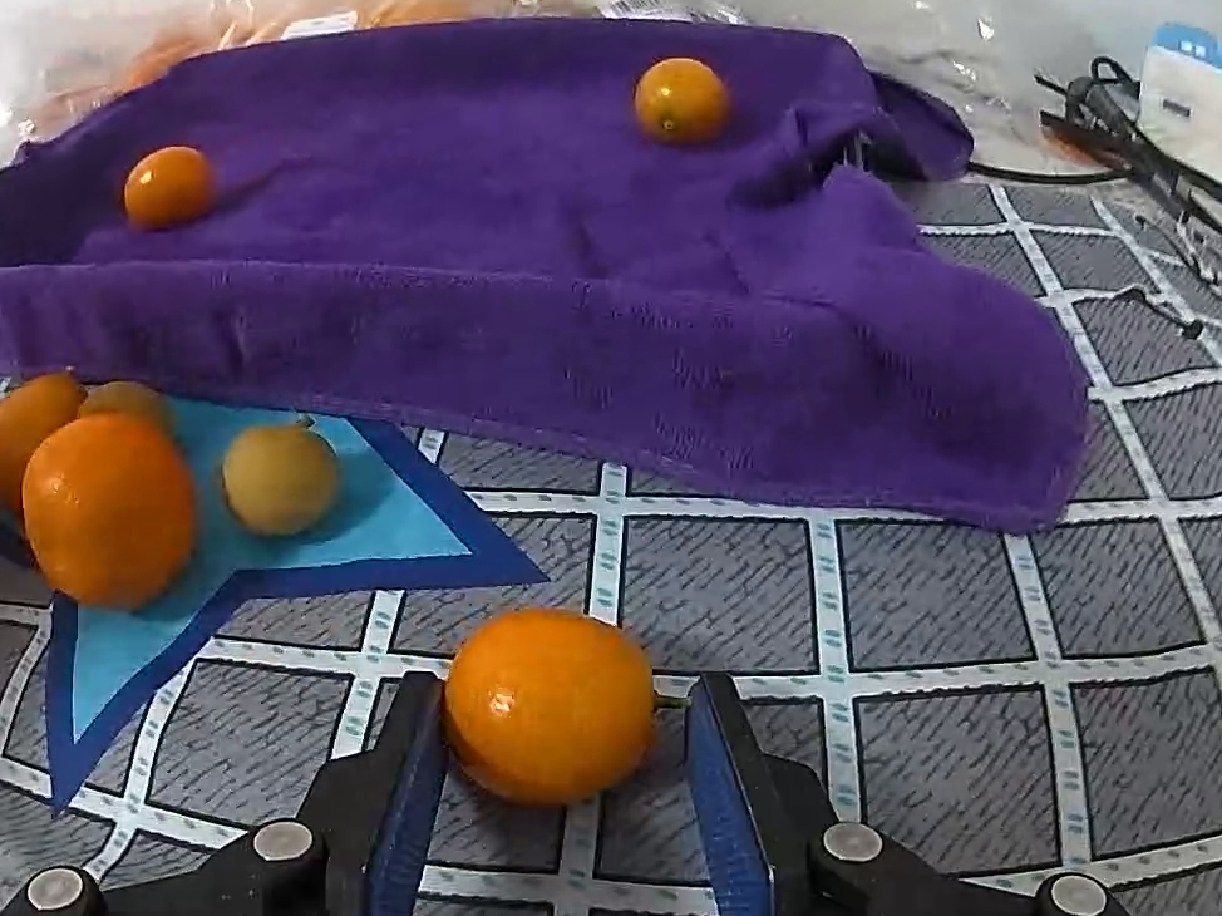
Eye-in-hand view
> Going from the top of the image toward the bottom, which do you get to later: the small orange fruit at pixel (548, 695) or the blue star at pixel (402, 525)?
The small orange fruit
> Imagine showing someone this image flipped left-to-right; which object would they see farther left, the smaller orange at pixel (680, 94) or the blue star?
The smaller orange
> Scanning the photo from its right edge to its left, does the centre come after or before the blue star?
Before
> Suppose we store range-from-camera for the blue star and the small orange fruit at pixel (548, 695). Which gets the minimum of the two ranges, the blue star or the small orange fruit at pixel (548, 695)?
The small orange fruit
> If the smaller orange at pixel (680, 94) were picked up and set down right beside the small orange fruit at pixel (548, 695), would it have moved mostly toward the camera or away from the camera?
Toward the camera
